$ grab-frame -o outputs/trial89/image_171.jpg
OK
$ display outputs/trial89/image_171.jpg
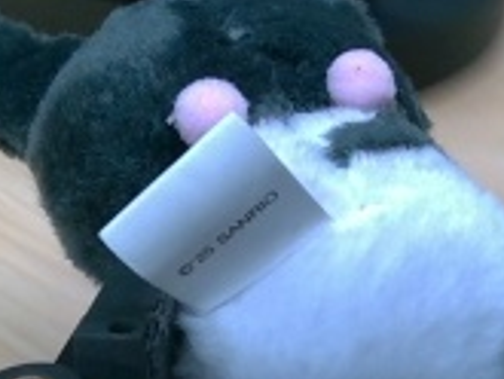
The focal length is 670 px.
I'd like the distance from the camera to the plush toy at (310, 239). Approx. 0.071 meters
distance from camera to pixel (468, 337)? Approx. 0.072 meters
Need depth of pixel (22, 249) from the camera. Approx. 0.192 meters
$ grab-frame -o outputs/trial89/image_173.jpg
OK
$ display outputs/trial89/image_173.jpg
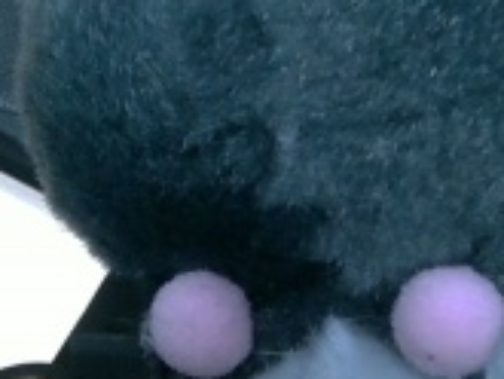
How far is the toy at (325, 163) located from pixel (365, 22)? Approx. 0.014 meters
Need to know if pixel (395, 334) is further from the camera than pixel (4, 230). No
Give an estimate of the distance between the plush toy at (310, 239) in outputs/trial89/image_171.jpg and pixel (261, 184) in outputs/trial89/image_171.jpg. Approx. 0.008 meters
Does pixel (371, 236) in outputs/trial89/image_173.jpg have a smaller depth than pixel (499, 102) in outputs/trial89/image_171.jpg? Yes
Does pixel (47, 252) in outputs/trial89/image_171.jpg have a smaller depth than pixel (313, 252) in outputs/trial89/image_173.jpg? No
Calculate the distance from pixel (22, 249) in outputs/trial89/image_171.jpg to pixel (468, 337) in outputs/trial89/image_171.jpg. Approx. 0.149 meters
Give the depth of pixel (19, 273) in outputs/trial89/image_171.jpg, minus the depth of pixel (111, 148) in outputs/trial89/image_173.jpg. 0.117 meters
